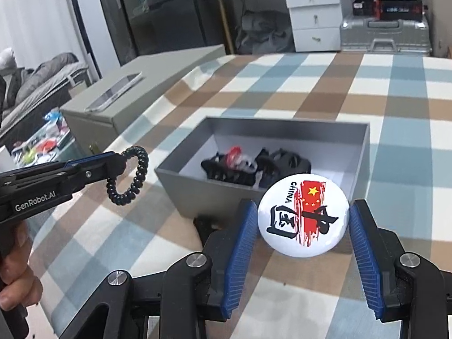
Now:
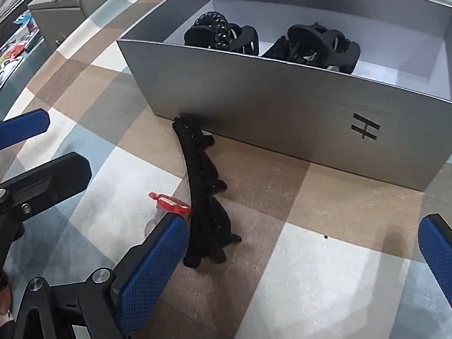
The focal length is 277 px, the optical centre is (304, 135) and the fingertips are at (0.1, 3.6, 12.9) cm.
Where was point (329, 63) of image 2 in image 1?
[285, 175]
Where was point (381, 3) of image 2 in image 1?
[322, 131]
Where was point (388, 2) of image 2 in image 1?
[327, 129]
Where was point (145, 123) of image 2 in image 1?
[174, 221]
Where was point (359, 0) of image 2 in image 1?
[307, 131]
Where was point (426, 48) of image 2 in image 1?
[359, 154]
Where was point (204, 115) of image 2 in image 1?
[212, 216]
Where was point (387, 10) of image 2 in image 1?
[327, 134]
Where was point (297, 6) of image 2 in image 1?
[269, 138]
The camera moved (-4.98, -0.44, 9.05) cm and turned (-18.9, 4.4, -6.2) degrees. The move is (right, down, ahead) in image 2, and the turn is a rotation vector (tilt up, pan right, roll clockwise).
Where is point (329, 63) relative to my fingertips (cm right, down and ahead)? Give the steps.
Same point in image 1: (285, 175)
Lens distortion: small
Without the rotation = (285, 175) rotated by (18.9, -4.4, 6.2) degrees = (264, 79)
Shift in x = 264 − 329 = -65 px
Pixels from centre = 264 − 304 = -40 px
Depth = (focal length × move right − pixels from centre × move ahead) / shift = (277 × (-4.98) − (-40) × 9.05) / (-65) = (-1379.46 − (-362)) / (-65) = -1017.46 / (-65) = 15.7 cm
Right of the camera = (x − centre x) × depth / focal length = (329 − 304) × 15.7 / 277 = 1.4 cm
Down from the camera = (y − centre y) × depth / focal length = (63 − 135) × 15.7 / 277 = -4.1 cm
From the fingertips = (right, down, depth) − fingertips = (1.4, -4.1, 15.7) − (0.1, 3.6, 12.9) = (1.3, -7.7, 2.8) cm
Would the fingertips close on that exact spot? no
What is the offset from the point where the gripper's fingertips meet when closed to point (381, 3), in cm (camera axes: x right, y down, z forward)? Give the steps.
Same point in image 1: (322, 131)
Lens distortion: too large to triangulate
Depth by eye ≈ 16.0 cm
Right of the camera ≈ 5.0 cm
Down from the camera ≈ -8.6 cm
From the fingertips = (right, down, depth) − fingertips = (5.0, -8.6, 16.0) − (0.1, 3.6, 12.9) = (4.9, -12.2, 3.1) cm
Would the fingertips close on that exact spot? no
